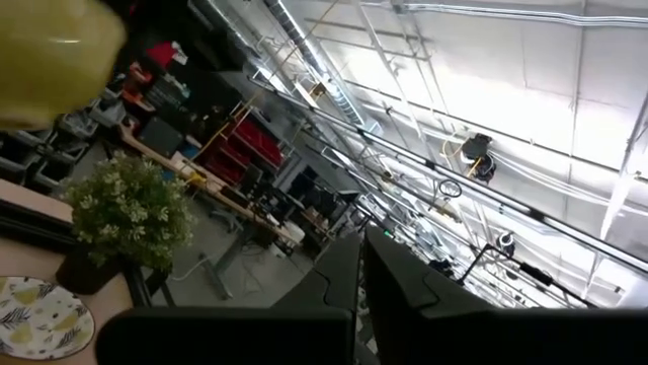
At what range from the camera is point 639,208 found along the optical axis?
3076 millimetres

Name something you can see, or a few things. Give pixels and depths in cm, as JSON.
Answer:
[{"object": "green plant", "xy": [133, 219], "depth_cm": 43.3}]

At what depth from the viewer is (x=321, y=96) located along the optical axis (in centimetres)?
512.2

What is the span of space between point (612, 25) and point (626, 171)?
4.473ft

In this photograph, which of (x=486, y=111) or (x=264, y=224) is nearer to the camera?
(x=264, y=224)

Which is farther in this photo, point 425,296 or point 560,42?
point 560,42

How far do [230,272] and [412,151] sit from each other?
3.167m

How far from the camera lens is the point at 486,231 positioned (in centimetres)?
468.0

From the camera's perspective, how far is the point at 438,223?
482.4 centimetres

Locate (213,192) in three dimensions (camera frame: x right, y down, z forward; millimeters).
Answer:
(-805, 58, 2333)

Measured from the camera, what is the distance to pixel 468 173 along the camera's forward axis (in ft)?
13.739

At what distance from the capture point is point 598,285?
3.977 metres

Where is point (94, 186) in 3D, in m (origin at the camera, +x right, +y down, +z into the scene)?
(-0.317, 0.003, 0.441)

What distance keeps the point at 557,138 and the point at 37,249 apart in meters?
3.791

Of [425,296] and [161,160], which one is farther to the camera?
[161,160]

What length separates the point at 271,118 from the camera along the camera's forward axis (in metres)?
4.925

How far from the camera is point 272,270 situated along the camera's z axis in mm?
4162

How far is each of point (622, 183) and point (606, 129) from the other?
20.12 inches
